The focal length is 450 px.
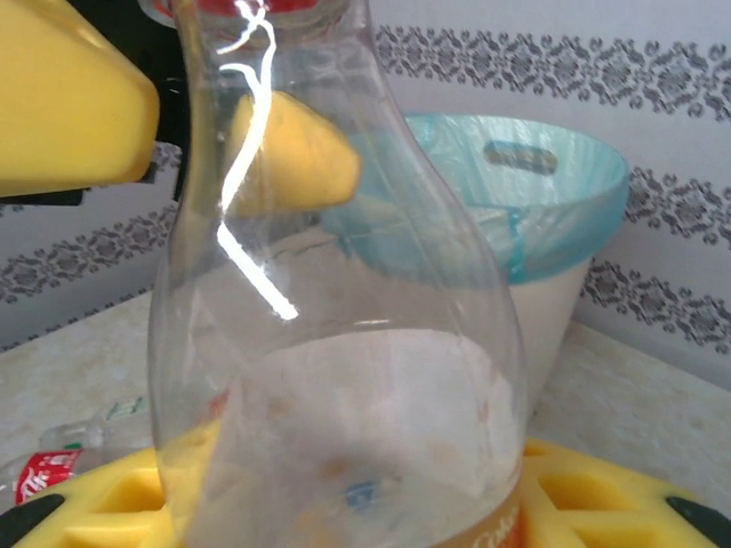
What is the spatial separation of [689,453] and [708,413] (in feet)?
0.246

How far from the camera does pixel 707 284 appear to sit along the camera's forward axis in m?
0.535

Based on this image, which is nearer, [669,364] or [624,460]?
[624,460]

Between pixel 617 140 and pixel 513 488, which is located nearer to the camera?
pixel 513 488

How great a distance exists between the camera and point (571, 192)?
1.503ft

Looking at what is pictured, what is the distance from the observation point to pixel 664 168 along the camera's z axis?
51.9 cm

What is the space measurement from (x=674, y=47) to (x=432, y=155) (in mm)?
273

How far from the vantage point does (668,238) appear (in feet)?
1.790

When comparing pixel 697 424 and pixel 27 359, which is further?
pixel 27 359

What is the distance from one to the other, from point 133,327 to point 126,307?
2.39 inches

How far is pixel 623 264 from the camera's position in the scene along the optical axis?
1.957 feet

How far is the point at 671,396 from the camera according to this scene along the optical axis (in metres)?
0.542

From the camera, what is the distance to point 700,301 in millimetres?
548

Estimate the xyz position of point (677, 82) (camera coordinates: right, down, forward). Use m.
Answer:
(0.336, -0.211, 0.478)

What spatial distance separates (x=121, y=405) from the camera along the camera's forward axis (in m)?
0.477

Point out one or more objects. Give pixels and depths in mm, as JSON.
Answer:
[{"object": "bin", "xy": [559, 321], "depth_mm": 404}]

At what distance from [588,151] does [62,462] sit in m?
0.580

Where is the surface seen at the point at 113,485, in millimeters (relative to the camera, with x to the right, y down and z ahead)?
(-38, 31, 66)
